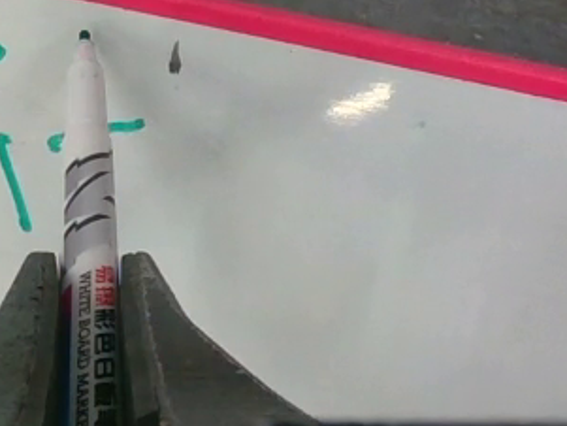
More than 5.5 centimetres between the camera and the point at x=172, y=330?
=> Yes.
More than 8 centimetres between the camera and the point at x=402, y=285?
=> Yes.
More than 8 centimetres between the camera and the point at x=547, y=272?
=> Yes.
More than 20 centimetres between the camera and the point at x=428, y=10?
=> Yes.
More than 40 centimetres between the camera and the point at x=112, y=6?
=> No.
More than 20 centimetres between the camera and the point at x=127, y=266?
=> No.
